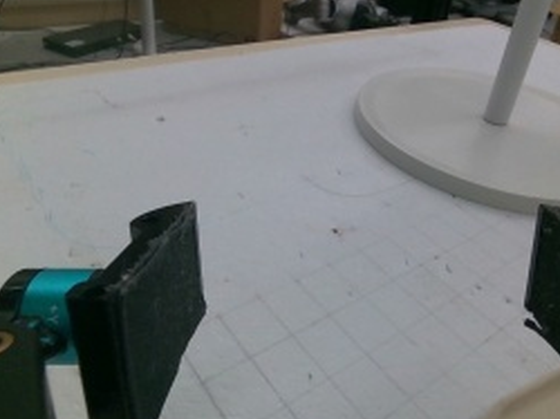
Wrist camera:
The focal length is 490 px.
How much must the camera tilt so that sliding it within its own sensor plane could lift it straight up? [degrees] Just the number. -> 37
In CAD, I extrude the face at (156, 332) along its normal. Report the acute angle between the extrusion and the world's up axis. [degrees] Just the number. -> 78
